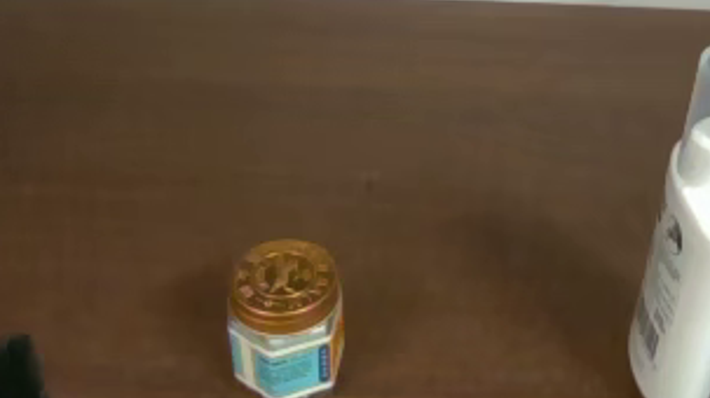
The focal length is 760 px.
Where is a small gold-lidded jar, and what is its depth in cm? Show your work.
Position in the image: (287, 333)
Endpoints: (228, 325), (340, 317)
Size in pixels = sqrt((340 - 228)**2 + (325 - 317)**2) = 112 px
True size ~ 4.0 cm
Distance from the camera = focal length * true size / size in pixels = 760 * 4.0 / 112 = 27.1 cm
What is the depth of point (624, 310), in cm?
33.6
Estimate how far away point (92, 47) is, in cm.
54.5
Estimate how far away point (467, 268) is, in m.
0.358
